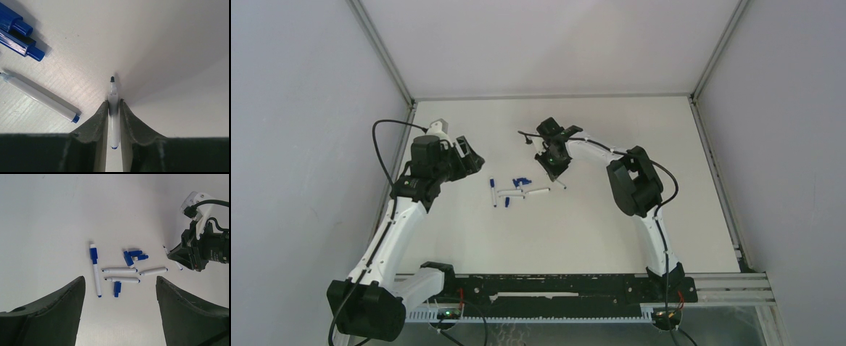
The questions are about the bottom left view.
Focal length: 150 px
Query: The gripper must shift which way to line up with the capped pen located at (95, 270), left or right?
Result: Confirmed: left.
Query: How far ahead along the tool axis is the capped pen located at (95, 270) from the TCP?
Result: That'd be 0.108 meters.
